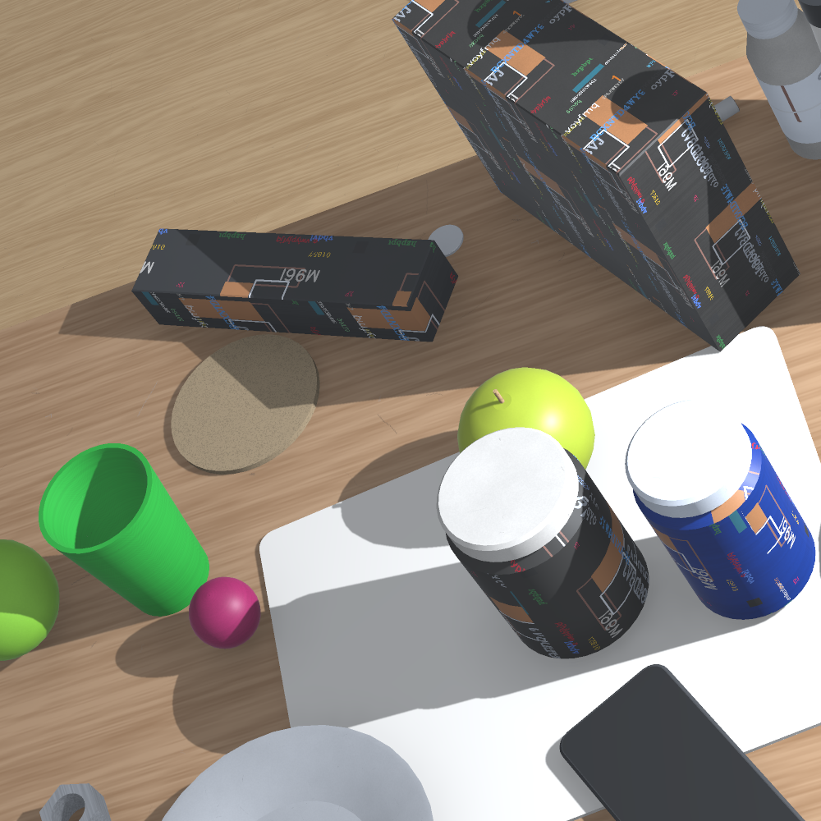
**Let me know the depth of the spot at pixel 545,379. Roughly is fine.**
Approx. 1.5 m

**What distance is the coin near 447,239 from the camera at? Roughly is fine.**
Approx. 1.7 m

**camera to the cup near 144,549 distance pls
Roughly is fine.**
Approx. 1.5 m

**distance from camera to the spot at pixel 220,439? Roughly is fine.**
Approx. 1.6 m

